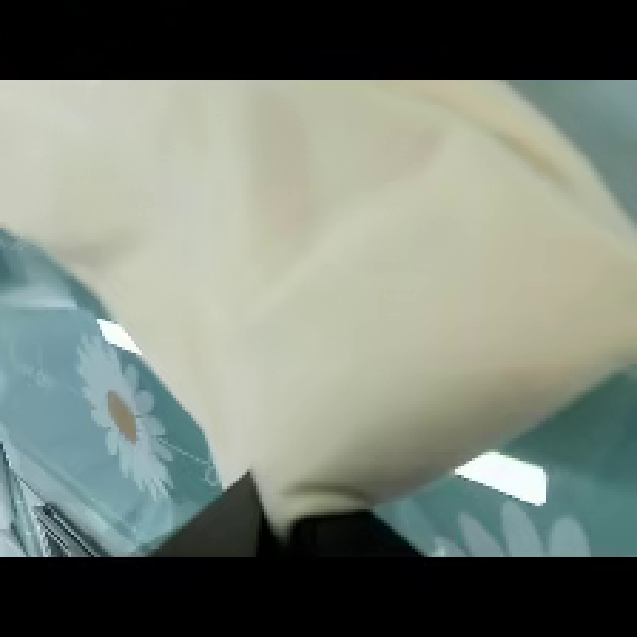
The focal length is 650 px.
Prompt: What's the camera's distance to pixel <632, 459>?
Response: 17.5 centimeters

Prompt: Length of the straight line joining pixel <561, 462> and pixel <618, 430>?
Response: 2.2 centimeters

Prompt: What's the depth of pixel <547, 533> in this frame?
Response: 20.7 centimeters

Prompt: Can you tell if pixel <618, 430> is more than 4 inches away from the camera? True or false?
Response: True

